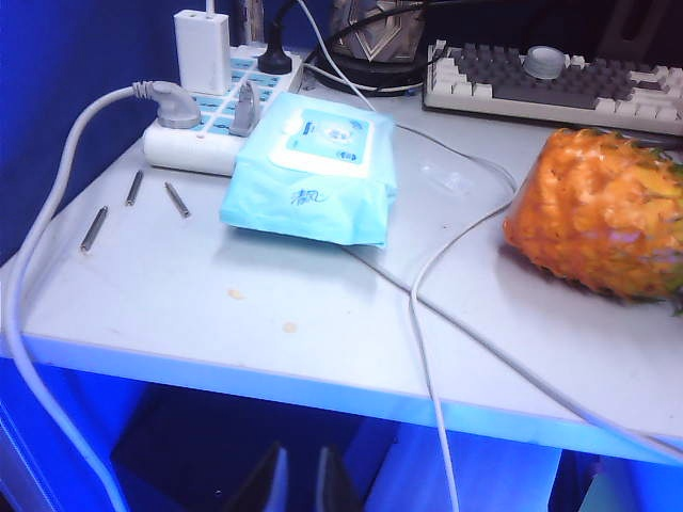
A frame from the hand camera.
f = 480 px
If we keep only the pixel columns to the left of the power strip at <204, 128>'s center, is the light blue packet at <315, 172>'s center kept?
[1] yes
[2] no
=> [2]
Is the light blue packet at <315, 172> the wrong answer to 'which is more to the left in this image, the light blue packet at <315, 172> or the pineapple at <603, 219>?'
[1] yes
[2] no
=> [2]
If the left and right halves of the photo were swapped, would the pineapple at <603, 219> end up in the left half?
[1] no
[2] yes
=> [2]
